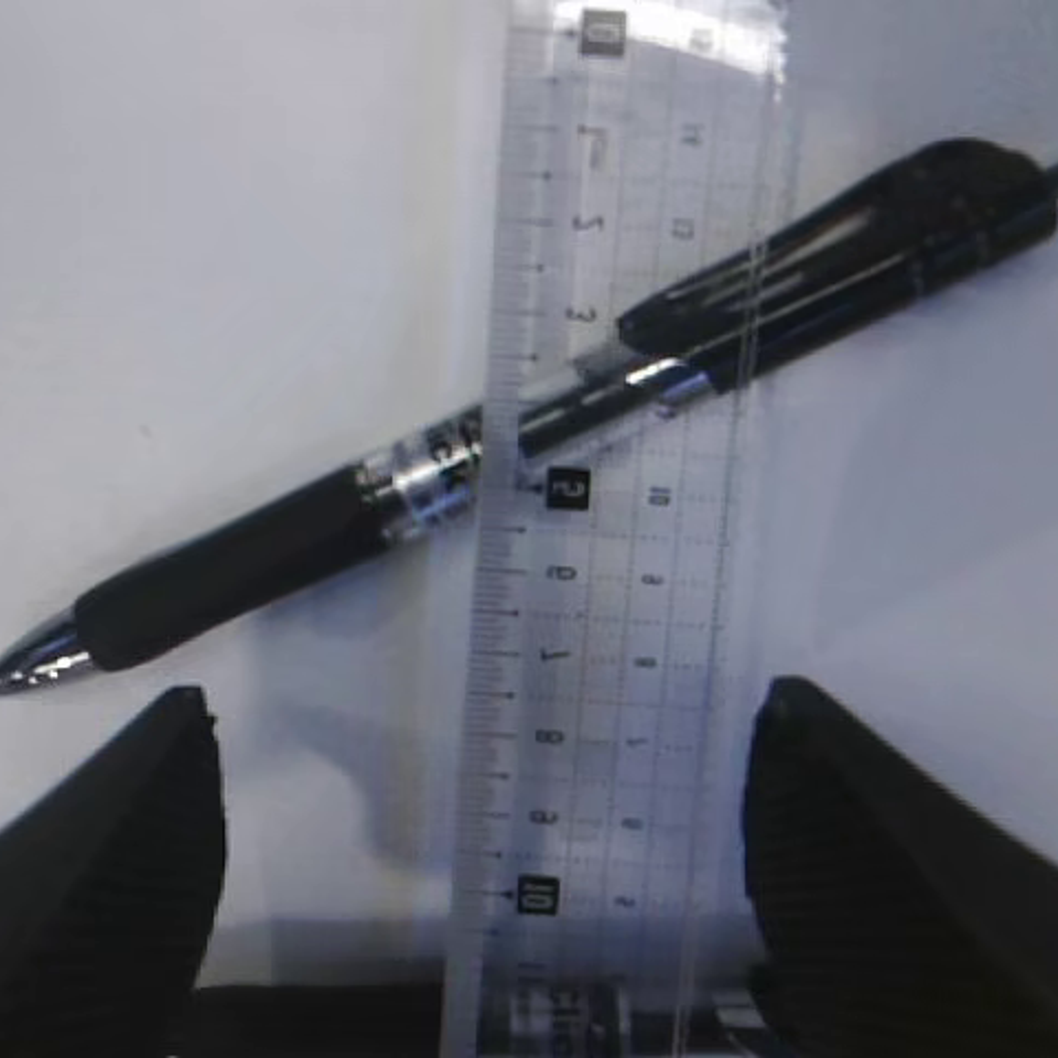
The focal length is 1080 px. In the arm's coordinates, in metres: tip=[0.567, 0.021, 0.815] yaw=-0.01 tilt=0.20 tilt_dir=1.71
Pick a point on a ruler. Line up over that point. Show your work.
Ruler: at (646, 155)
Going straight down, the gripper lands at: (476, 682)
Error right in the image ~ 0.020 m
Error up in the image ~ 0.062 m
Image right, in the arm's axes = (cos(yaw), sin(yaw)) = (cos(-0.01), sin(-0.01)) = (1.000, -0.010)
Image up, in the arm's axes = (-sin(yaw), cos(yaw)) = (0.010, 1.000)
Move = error right * image right + error up * image up = 0.020 * (1.000, -0.010) + 0.062 * (0.010, 1.000) = (0.021, 0.062) m
Goal = tip + move = (0.567, 0.021) + (0.021, 0.062) = (0.588, 0.083) m
Distance to move = sqrt(0.021**2 + 0.062**2) = 0.065 m
Lined up before the move (within 0.02 m)? 0.065 >= 0.02, so no
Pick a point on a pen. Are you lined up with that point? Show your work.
Pen: at (955, 208)
Going straight down, the gripper lands at: (476, 682)
Error right in the image ~ 0.054 m
Error up in the image ~ 0.056 m
Image right, in the arm's axes = (cos(yaw), sin(yaw)) = (cos(-0.01), sin(-0.01)) = (1.000, -0.010)
Image up, in the arm's axes = (-sin(yaw), cos(yaw)) = (0.010, 1.000)
Move = error right * image right + error up * image up = 0.054 * (1.000, -0.010) + 0.056 * (0.010, 1.000) = (0.055, 0.055) m
Goal = tip + move = (0.567, 0.021) + (0.055, 0.055) = (0.622, 0.076) m
Distance to move = sqrt(0.055**2 + 0.055**2) = 0.078 m
Lined up (within 0.02 m)? 0.078 >= 0.02, so no
